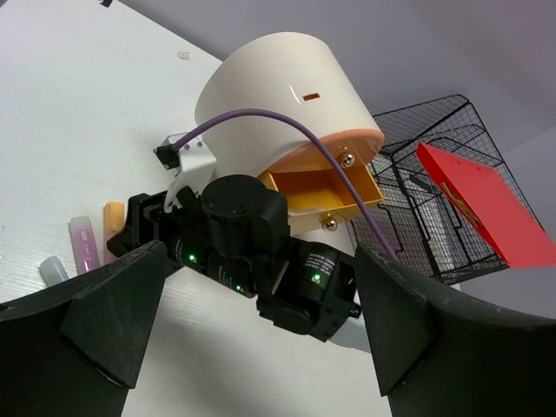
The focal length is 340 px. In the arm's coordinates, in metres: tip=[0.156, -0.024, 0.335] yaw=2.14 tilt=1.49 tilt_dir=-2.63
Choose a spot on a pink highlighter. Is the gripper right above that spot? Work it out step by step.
Pink highlighter: at (83, 243)
Where the gripper would land: (95, 361)
Offset right in the image ≈ -0.051 m
Offset up in the image ≈ 0.126 m
Image right, in the arm's axes = (cos(yaw), sin(yaw)) = (cos(2.14), sin(2.14)) = (-0.539, 0.842)
Image up, in the arm's axes = (-sin(yaw), cos(yaw)) = (-0.842, -0.539)
Move = offset right × image right + offset up × image up = -0.051 × (-0.539, 0.842) + 0.126 × (-0.842, -0.539) = (-0.079, -0.111) m
Goal = tip + move = (0.156, -0.024) + (-0.079, -0.111) = (0.077, -0.135) m
Length of the move = √((-0.079)² + (-0.111)²) = 0.136 m
Lined up (within 0.02 m)? 0.136 ≥ 0.02, so no
